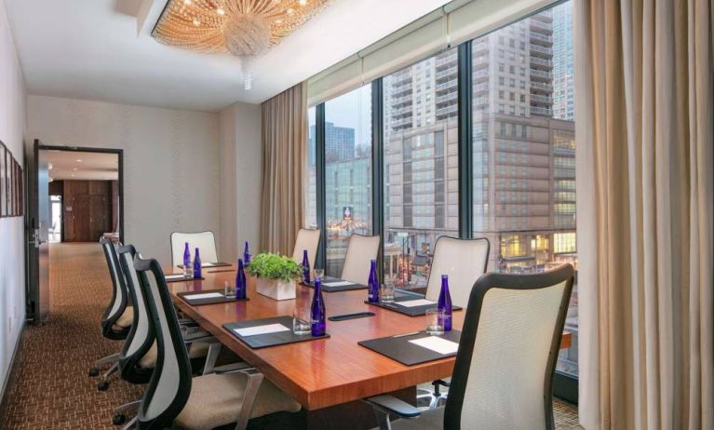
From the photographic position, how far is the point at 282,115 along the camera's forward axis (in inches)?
234

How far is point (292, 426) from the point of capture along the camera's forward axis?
2246 millimetres

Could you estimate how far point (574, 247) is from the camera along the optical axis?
3.06 m

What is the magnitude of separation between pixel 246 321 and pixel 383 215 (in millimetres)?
2766

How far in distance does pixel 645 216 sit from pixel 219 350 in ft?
6.60

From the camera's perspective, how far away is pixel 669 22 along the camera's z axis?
2.21 m

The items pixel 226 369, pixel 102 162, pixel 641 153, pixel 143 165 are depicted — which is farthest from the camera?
pixel 102 162

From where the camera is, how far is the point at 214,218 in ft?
23.1

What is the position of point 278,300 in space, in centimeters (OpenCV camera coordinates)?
(-41, 45, 262)

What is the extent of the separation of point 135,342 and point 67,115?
4.81 m

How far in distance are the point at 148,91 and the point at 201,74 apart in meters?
1.06

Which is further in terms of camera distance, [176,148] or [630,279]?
[176,148]

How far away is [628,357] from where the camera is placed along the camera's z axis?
2430mm

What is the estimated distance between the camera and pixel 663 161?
2207 millimetres

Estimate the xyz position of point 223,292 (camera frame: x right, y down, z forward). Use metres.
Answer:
(-0.76, 0.44, 2.83)

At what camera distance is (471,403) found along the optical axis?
1.24m

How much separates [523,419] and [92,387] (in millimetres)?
3023

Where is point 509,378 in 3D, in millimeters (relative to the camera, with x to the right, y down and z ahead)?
(399, 427, 1295)

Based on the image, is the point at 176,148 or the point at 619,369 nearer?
the point at 619,369

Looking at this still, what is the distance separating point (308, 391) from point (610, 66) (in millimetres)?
2200

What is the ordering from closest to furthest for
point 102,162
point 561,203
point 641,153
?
point 641,153
point 561,203
point 102,162

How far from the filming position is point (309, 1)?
314cm

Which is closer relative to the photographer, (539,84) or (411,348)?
(411,348)
